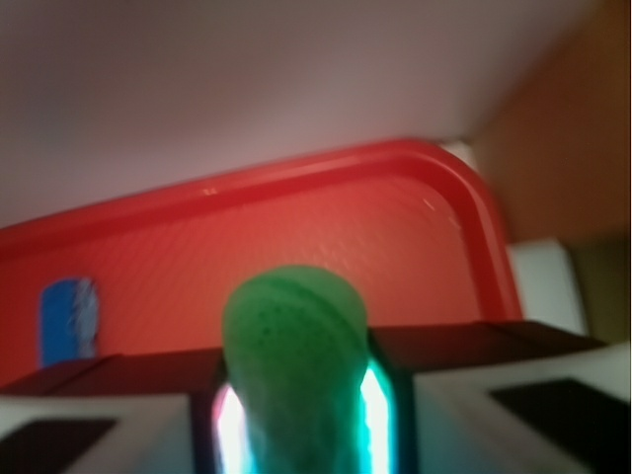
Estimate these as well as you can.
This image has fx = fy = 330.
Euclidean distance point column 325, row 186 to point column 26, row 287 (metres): 0.217
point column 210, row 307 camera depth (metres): 0.202
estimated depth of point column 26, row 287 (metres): 0.211
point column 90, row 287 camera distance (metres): 0.201
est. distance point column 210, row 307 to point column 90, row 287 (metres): 0.079
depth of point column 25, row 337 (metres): 0.206
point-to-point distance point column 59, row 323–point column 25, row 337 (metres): 0.048
